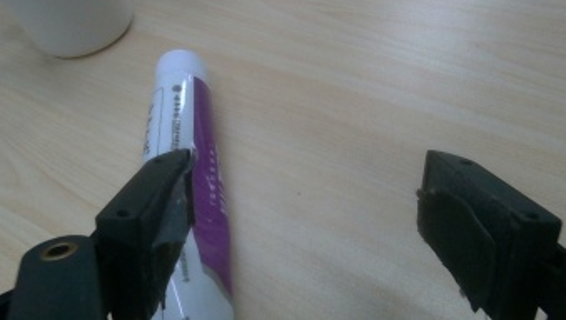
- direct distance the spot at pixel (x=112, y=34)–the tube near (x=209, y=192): 0.157 metres.
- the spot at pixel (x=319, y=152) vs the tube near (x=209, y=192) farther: The spot at pixel (x=319, y=152).
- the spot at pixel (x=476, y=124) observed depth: 0.177 metres.
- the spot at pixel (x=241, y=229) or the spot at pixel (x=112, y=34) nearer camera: The spot at pixel (x=241, y=229).
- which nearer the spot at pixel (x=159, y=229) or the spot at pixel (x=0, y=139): The spot at pixel (x=159, y=229).
